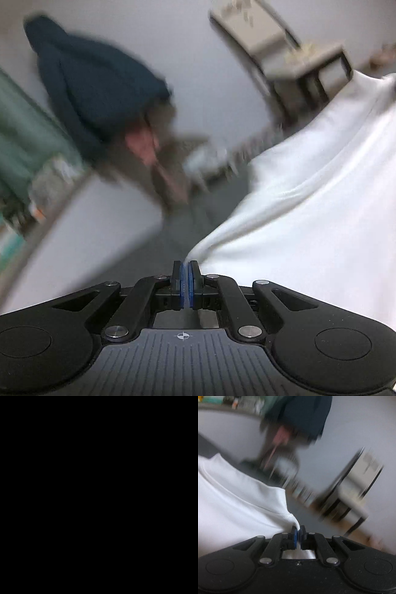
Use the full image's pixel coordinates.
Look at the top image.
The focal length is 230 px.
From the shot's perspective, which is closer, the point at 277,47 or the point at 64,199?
the point at 64,199

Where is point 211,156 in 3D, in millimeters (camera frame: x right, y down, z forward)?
(67, -213, 1152)

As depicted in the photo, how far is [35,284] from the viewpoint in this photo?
50.4 centimetres

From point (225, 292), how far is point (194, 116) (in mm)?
1436

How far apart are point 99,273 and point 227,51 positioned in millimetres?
1416

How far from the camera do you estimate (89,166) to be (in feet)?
3.418

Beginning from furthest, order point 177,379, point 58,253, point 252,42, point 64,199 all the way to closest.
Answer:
point 252,42 > point 64,199 > point 58,253 > point 177,379

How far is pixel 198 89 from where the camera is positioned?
1.328 meters

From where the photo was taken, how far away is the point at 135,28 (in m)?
1.114

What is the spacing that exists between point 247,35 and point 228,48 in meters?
0.151

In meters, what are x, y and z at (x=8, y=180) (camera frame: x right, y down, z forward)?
(-1.043, -0.119, 0.936)

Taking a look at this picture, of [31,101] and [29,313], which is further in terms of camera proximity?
[31,101]

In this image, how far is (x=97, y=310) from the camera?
6.7cm

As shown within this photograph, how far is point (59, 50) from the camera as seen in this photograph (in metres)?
0.858

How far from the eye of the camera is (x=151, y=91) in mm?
1045

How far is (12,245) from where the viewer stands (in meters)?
0.690

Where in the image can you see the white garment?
[320,232]

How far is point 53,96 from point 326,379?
1225 mm

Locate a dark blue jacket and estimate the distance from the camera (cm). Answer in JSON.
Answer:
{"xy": [97, 82], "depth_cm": 91.2}
